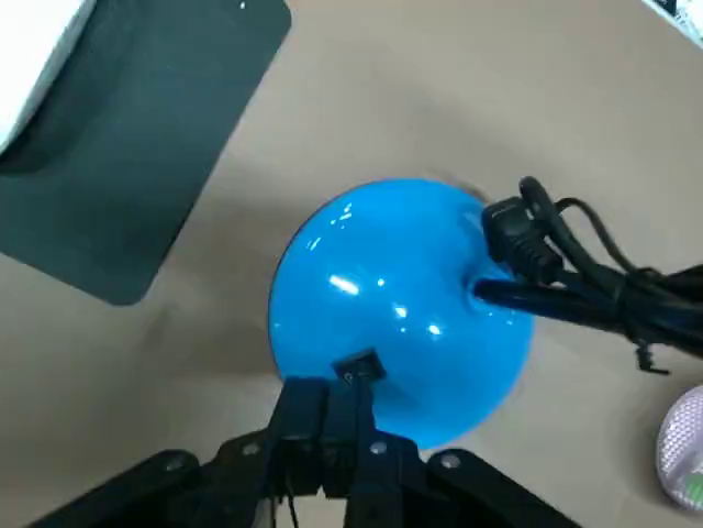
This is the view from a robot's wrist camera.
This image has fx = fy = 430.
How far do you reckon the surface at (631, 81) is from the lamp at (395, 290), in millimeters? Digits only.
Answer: 183
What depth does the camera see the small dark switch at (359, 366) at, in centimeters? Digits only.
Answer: 18.1
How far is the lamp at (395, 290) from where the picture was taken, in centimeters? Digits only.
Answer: 21.2
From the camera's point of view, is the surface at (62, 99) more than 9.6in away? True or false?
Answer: False
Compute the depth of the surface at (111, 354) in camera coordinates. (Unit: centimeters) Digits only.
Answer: 19.4
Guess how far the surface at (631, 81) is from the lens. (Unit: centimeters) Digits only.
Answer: 24.1
